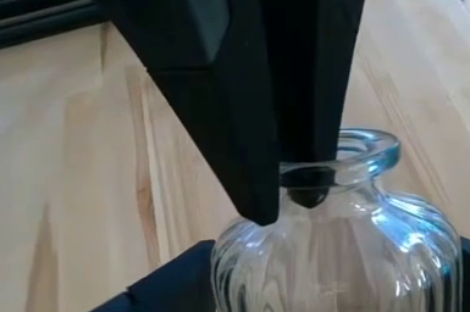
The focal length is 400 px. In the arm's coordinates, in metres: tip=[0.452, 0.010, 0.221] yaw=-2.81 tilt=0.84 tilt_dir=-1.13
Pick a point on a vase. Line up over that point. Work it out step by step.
Vase: at (335, 273)
Spot straight below the gripper: (332, 255)
Error right in the image ≈ 0.000 m
Error up in the image ≈ -0.012 m
Image right, in the arm's axes = (cos(yaw), sin(yaw)) = (cos(-2.81), sin(-2.81)) = (-0.946, -0.326)
Image up, in the arm's axes = (-sin(yaw), cos(yaw)) = (0.326, -0.946)
Move = error right × image right + error up × image up = 0.000 × (-0.946, -0.326) + (-0.012) × (0.326, -0.946) = (-0.004, 0.011) m
Target = tip + move = (0.452, 0.010) + (-0.004, 0.011) = (0.448, 0.021) m
Length of the move = √((-0.004)² + 0.011²) = 0.012 m
Lined up to begin with (within 0.02 m)? 0.012 < 0.02, so yes
